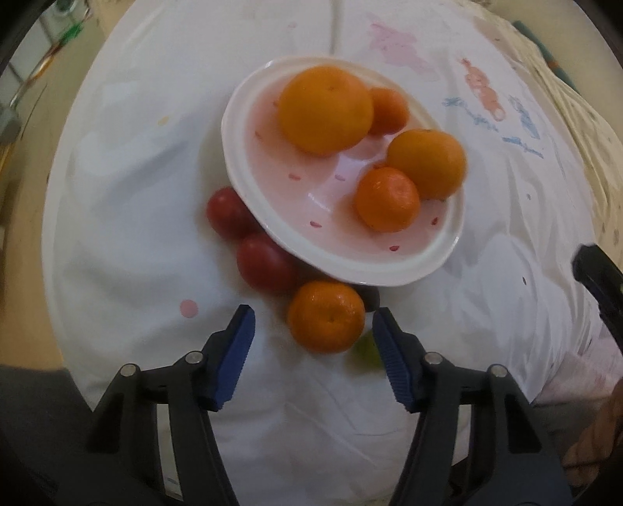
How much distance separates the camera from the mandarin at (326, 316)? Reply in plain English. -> Around 118mm.
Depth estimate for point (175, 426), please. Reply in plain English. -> Point (175, 426) sits about 42mm away.
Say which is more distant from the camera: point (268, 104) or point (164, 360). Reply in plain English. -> Point (268, 104) is the more distant one.
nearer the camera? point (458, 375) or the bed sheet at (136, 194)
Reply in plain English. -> That's point (458, 375).
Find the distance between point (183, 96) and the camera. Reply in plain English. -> About 128mm from the camera.
